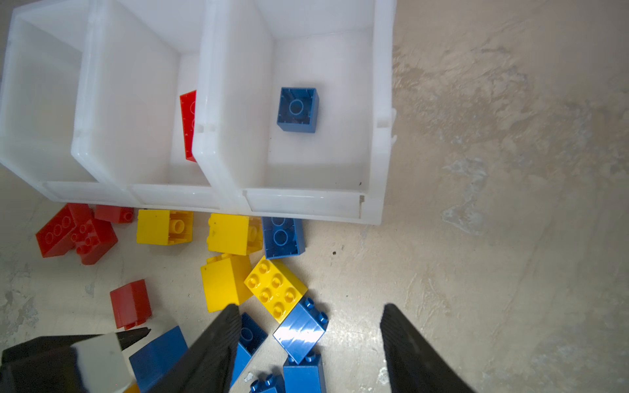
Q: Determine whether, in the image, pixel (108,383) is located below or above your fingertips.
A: below
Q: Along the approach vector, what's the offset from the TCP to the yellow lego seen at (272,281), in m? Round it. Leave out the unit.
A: 0.08
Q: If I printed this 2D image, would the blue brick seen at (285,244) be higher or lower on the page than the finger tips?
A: higher
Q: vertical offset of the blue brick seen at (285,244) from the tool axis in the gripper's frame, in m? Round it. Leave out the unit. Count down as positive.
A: +0.04
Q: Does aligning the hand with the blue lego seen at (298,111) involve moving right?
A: no
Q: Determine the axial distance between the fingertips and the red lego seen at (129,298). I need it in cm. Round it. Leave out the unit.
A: 10
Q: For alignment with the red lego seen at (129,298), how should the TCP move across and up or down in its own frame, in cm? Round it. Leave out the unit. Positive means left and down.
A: (+20, +11)
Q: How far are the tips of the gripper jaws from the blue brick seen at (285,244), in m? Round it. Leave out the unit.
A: 0.11
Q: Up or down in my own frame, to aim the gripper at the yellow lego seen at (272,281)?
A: down
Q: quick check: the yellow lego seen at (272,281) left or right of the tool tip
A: left
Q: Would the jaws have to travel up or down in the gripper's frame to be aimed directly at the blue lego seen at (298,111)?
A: up
